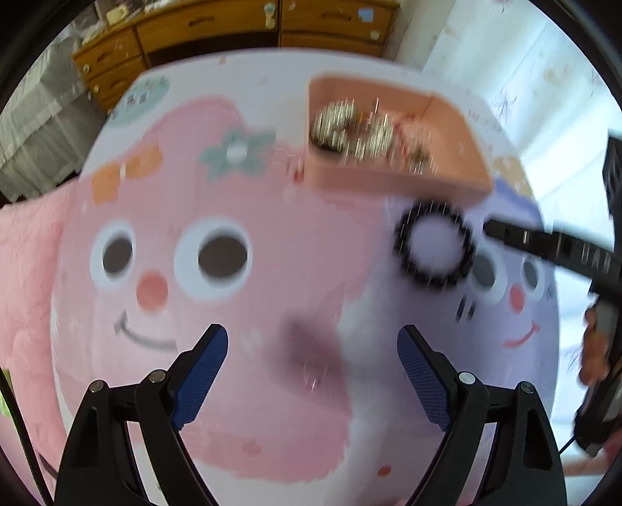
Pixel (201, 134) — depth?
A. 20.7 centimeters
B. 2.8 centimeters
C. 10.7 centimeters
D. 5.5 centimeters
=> A. 20.7 centimeters
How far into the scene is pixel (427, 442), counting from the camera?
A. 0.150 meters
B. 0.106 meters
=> A. 0.150 meters
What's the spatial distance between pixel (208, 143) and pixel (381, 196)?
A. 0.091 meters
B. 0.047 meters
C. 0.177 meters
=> C. 0.177 meters
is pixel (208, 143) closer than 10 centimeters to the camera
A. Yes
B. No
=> B. No
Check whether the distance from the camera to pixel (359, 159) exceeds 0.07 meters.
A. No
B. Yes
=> B. Yes
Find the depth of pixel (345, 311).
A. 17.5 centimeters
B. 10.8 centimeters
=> A. 17.5 centimeters
